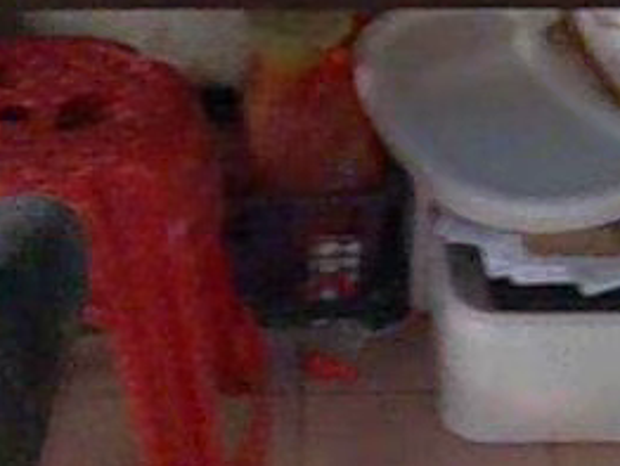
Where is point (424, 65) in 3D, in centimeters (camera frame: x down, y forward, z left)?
(-19.3, 109.5, -13.2)

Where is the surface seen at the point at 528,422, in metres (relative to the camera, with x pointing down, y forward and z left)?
(0.194, 0.988, -0.225)

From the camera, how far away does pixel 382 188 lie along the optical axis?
1076mm

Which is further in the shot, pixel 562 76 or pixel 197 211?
pixel 562 76

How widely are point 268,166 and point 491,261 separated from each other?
0.29 meters

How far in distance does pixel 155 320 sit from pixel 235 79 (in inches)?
17.63

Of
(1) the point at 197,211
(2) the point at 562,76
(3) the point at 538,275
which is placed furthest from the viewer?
(2) the point at 562,76

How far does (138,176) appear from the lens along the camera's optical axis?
26.15 inches

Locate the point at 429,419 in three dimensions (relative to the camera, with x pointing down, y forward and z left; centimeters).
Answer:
(20.1, 104.3, -13.0)

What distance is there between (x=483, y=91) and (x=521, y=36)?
11.1 cm

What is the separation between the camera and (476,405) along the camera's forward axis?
98.0cm

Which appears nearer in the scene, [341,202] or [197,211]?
[197,211]

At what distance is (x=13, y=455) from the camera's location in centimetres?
8.2

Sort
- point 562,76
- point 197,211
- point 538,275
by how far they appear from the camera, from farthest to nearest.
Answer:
point 562,76
point 538,275
point 197,211

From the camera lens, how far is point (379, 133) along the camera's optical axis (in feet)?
3.33

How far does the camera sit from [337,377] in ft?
3.57

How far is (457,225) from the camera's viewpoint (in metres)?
0.92

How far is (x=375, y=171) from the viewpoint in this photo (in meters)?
1.08

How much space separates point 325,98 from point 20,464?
979 mm

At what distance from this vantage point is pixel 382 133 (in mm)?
1014

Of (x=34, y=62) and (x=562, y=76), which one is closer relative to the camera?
(x=34, y=62)

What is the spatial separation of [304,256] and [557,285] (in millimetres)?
328

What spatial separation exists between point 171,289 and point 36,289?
0.62 metres
